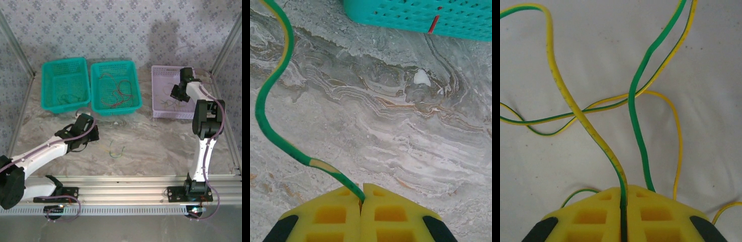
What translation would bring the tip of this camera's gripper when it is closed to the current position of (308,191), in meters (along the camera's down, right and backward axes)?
(0.023, -0.047, -0.067)

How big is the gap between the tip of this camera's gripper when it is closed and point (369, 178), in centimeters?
9.1

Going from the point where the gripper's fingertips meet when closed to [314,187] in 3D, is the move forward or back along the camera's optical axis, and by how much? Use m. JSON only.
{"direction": "forward", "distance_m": 0.070}

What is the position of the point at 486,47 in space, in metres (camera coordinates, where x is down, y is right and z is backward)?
(-0.095, 0.148, -0.262)

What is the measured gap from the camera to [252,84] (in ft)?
0.50

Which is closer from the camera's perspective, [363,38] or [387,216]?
[387,216]

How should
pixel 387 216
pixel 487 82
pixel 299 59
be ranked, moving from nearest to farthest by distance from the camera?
pixel 387 216
pixel 299 59
pixel 487 82

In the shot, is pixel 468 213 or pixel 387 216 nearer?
pixel 387 216

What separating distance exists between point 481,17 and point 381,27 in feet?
0.29

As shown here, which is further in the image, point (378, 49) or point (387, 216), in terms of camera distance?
point (378, 49)

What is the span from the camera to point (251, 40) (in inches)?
6.16

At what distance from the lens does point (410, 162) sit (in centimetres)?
20.0

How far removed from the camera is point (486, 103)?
0.25 m

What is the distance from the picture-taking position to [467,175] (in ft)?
0.74

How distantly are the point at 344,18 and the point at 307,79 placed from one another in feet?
0.24

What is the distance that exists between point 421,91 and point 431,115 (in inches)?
1.10

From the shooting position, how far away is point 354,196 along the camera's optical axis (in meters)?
0.08

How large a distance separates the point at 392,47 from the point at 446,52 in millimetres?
71

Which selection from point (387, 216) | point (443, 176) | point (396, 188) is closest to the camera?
point (387, 216)

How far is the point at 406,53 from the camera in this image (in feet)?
0.70

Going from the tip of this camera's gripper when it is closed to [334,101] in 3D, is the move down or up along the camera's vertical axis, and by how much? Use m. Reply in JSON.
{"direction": "up", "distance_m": 0.053}

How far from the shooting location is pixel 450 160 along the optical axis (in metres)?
0.22

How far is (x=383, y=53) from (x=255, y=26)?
11.9cm

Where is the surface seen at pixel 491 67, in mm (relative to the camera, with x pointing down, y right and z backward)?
(-69, 153, -261)

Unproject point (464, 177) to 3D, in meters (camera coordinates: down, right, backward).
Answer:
(0.062, 0.103, -0.224)

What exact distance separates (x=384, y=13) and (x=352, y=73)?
0.06m

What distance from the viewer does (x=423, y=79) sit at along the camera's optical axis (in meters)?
0.22
